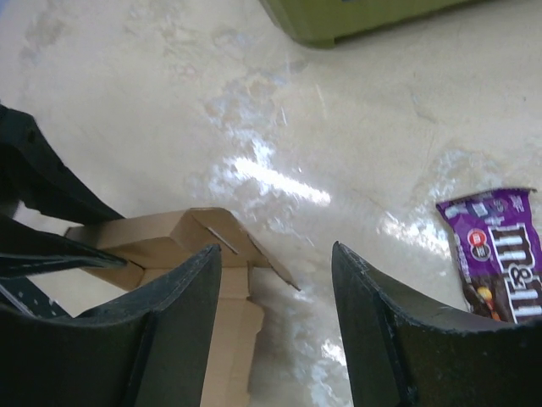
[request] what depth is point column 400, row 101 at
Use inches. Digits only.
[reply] 10.8
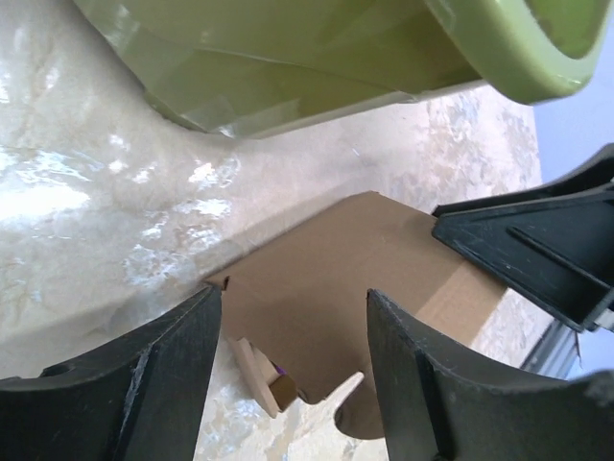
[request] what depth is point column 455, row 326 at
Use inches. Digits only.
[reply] 6.5
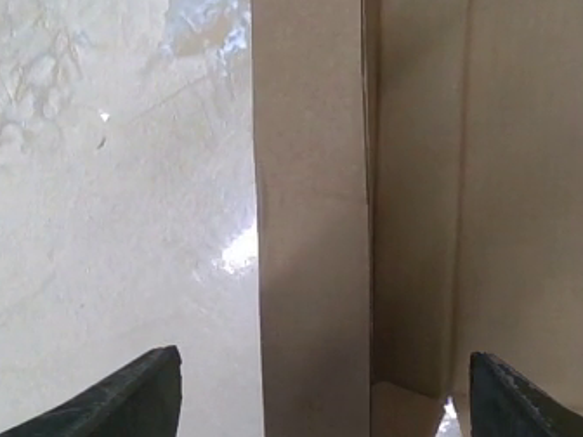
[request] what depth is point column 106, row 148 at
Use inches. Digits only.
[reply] 9.4
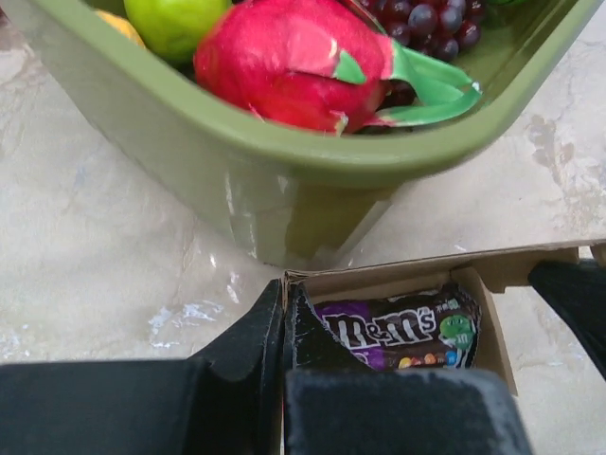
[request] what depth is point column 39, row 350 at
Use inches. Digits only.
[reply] 8.5
